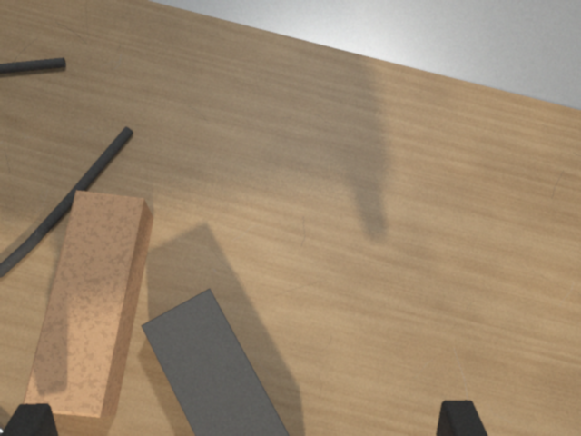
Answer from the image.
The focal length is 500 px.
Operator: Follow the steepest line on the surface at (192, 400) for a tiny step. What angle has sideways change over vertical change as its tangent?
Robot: 90 degrees
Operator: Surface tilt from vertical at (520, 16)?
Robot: 90 degrees
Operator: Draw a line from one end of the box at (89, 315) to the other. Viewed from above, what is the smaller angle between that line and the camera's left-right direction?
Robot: 85 degrees
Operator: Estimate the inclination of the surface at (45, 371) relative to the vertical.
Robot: 90 degrees
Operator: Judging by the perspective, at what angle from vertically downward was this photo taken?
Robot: 20 degrees
